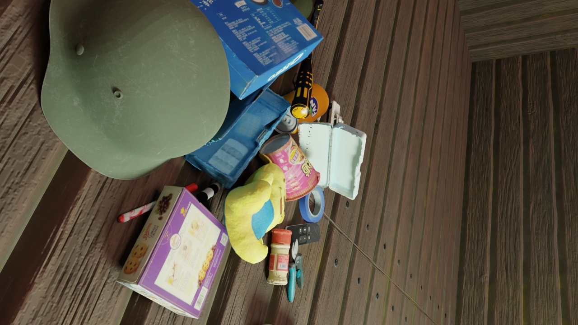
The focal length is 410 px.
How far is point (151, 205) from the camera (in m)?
0.592
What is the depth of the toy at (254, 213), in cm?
70.7
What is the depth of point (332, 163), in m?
0.834
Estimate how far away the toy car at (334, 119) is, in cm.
106.5
